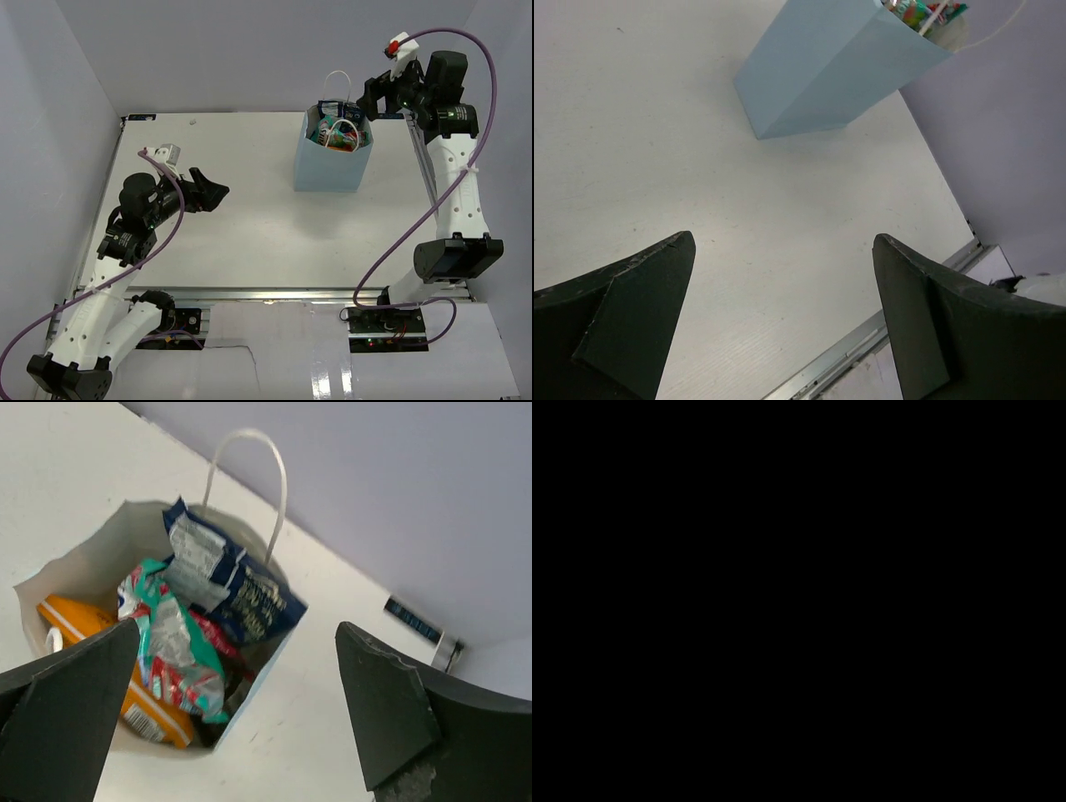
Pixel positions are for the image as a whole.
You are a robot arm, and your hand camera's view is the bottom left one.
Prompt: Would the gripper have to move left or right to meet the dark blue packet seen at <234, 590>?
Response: Left

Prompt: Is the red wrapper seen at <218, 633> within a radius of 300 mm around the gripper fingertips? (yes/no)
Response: Yes

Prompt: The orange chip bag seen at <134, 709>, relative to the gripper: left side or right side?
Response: Left

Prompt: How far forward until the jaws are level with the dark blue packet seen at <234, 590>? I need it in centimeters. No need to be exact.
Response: 11 cm

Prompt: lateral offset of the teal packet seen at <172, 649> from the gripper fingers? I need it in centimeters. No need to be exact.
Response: 6 cm to the left

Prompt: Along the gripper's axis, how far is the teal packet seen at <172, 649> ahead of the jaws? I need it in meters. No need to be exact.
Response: 0.06 m

